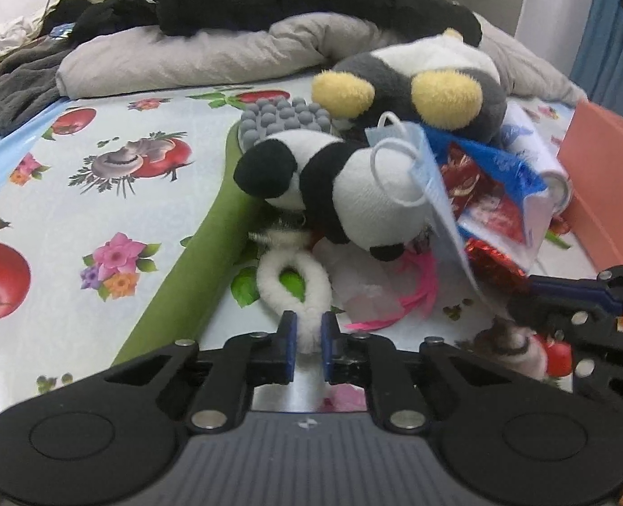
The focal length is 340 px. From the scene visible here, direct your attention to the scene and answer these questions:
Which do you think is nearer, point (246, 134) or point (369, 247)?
point (369, 247)

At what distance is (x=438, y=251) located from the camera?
0.765ft

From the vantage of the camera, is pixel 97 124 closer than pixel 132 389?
No

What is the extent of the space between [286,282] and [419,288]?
8.3 cm

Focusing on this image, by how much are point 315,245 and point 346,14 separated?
428mm

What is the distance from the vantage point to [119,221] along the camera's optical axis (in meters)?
0.227

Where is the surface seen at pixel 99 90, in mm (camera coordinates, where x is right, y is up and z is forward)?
(-316, 239, 383)

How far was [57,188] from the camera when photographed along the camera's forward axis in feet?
0.787

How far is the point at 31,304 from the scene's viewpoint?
0.163 metres

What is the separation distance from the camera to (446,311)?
0.199 m

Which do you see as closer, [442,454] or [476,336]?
[442,454]

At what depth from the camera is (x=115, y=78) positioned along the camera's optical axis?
38.2 cm

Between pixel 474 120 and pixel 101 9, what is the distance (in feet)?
2.596

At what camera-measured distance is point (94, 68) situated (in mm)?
379

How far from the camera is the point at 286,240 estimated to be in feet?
0.668

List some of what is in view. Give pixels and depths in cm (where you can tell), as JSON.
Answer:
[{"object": "panda plush", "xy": [346, 183], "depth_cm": 17.4}, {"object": "white fluffy ring", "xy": [267, 284]}, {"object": "blue face mask", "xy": [426, 175], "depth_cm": 14.4}, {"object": "green roll", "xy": [188, 251], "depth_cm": 18.4}]

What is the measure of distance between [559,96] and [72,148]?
997 mm

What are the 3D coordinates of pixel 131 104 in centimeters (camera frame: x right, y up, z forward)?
(-23.0, 18.7, 35.2)
